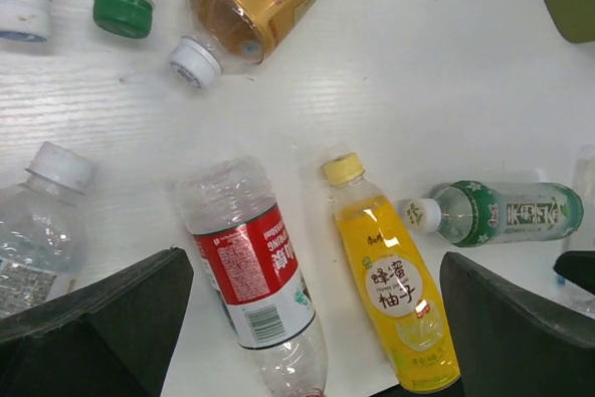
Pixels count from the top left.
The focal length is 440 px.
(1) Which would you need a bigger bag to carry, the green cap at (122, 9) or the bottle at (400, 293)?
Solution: The bottle
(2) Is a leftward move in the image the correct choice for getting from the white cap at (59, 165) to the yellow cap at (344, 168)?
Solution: No
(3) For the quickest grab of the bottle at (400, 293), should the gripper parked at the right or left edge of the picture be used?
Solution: Right
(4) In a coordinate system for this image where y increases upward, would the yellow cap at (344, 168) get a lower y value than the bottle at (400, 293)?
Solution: No
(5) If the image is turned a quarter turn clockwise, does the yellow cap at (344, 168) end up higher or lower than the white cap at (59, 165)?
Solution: Lower
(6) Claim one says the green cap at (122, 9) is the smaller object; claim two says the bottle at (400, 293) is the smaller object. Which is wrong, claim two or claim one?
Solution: Claim two
